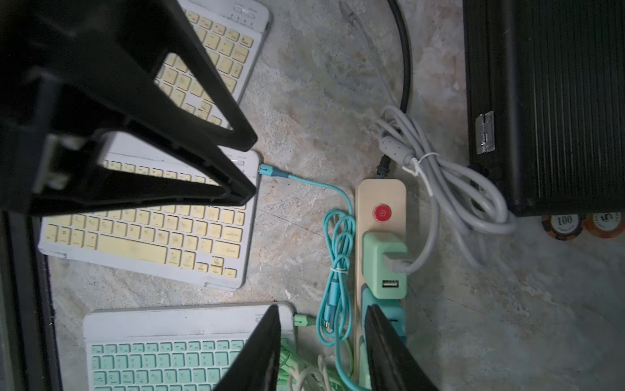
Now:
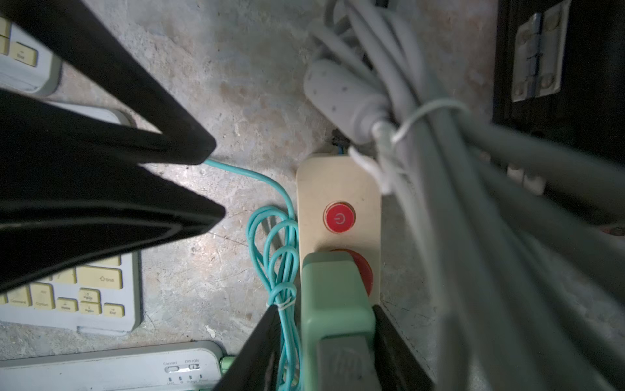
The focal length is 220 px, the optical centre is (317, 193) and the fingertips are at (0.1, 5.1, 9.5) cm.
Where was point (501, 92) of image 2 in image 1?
[472, 149]
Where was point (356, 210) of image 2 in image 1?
[392, 209]
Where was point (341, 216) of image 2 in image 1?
[383, 211]
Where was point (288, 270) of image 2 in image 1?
[346, 247]
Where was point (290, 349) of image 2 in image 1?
[344, 298]
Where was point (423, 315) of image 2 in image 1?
[434, 292]
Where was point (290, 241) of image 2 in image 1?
[348, 229]
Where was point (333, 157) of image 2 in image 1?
[379, 179]
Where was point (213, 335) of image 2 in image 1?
[289, 298]
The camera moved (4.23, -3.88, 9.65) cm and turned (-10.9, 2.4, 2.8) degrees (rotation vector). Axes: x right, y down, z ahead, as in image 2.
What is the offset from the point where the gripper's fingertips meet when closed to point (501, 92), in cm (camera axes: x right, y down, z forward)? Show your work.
Match in image 1: (472, 149)
Lens distortion: small
Corrected for the turn = (472, 149) rotated by (10.9, -2.4, -2.8) degrees = (464, 97)
Parallax in x = 464 - 501 = -37 px
Pixels from centre = 464 - 317 = 147 px
Depth = (focal length · move right - pixels from centre · move ahead) / parallax = (220 · 4.23 - 147 · 9.65) / (-37) = (930.6 - 1418.55) / (-37) = -487.95 / (-37) = 13.2 cm
Right of the camera ≈ 11.0 cm
Down from the camera ≈ -5.6 cm
From the fingertips = (right, down, depth) - fingertips = (11.0, -5.6, 13.2) - (0.1, 5.1, 9.5) = (10.9, -10.7, 3.7) cm
Would the fingertips close on that exact spot? no
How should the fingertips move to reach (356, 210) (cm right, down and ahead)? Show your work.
Match in image 1: (392, 209)
Lens distortion: small
Corrected for the turn = (392, 209) rotated by (10.9, -2.4, -2.8) degrees = (382, 164)
Parallax in y = 164 - 210 = -46 px
Pixels from centre = 164 - 193 = -29 px
Depth = (focal length · move down - pixels from centre · move ahead) / parallax = (220 · (-3.88) - (-29) · 9.65) / (-46) = (-853.6 - (-279.85)) / (-46) = -573.75 / (-46) = 12.5 cm
Right of the camera = (x - centre x) · depth / focal length = (356 - 317) · 12.5 / 220 = 2.2 cm
Down from the camera = (y - centre y) · depth / focal length = (210 - 193) · 12.5 / 220 = 1.0 cm
From the fingertips = (right, down, depth) - fingertips = (2.2, 1.0, 12.5) - (0.1, 5.1, 9.5) = (2.1, -4.1, 3.0) cm
Would the fingertips close on that exact spot? no
